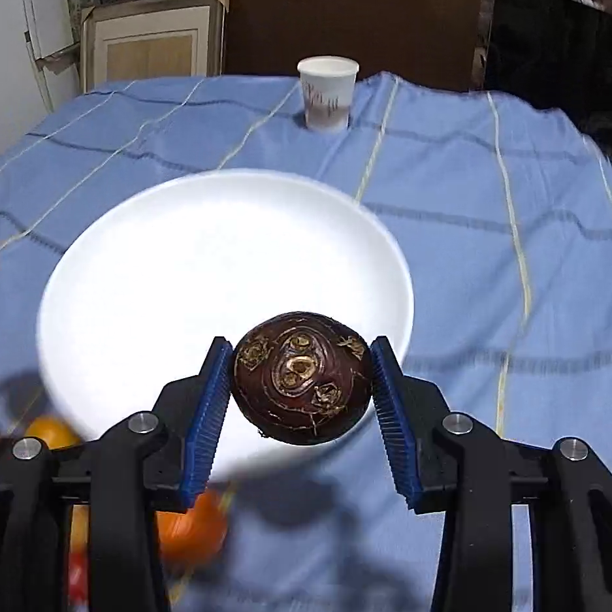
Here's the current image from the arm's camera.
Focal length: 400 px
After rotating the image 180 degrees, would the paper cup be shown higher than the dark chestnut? No
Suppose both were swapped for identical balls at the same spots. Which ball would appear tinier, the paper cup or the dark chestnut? The paper cup
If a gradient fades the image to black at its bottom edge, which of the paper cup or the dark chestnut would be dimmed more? The dark chestnut
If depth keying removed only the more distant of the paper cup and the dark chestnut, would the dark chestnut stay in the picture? Yes
